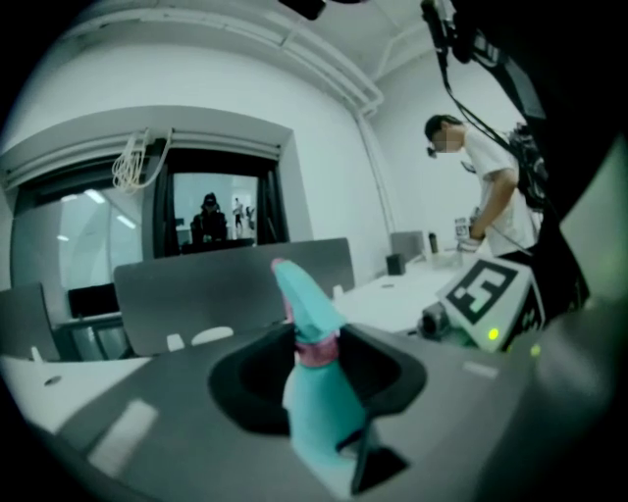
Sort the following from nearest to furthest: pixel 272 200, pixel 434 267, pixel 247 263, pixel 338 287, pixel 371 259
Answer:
pixel 247 263, pixel 338 287, pixel 434 267, pixel 272 200, pixel 371 259

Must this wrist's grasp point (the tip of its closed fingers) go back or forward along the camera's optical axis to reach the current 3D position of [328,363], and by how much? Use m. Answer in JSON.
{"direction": "back", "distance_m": 0.021}

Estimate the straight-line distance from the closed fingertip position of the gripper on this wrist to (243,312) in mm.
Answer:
353

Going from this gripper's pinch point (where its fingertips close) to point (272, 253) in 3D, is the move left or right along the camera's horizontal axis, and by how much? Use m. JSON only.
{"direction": "left", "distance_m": 0.139}

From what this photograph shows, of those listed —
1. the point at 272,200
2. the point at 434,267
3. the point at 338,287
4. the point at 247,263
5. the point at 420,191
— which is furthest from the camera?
the point at 420,191

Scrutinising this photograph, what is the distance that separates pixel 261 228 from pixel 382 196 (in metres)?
1.286

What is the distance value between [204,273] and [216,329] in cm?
14.9

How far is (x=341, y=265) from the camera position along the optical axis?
0.603m

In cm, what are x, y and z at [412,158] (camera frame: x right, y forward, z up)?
(116.0, 140.5, 111.2)

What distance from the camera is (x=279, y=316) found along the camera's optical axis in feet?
1.406

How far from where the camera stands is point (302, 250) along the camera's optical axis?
0.499 metres

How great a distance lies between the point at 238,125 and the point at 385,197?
58.00 inches

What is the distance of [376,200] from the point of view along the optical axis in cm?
143.2

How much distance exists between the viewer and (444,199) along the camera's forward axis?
4.081 ft

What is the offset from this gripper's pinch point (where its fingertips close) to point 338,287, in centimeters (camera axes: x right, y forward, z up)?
(8.2, 46.3, -9.3)

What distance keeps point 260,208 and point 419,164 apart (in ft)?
5.926

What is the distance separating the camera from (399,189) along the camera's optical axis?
1601 millimetres

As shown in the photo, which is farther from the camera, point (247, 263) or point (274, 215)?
point (274, 215)

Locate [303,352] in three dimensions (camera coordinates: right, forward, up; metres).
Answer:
(-0.008, 0.091, -0.071)

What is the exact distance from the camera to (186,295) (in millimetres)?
291

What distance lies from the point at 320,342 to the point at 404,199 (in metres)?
1.960

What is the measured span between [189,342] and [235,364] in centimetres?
41.1

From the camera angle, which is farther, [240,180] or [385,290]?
[240,180]

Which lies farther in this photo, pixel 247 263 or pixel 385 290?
pixel 385 290

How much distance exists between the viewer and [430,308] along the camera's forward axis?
115 mm

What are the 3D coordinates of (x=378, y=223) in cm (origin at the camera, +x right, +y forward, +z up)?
(61.1, 135.9, 27.3)

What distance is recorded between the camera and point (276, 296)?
430 millimetres
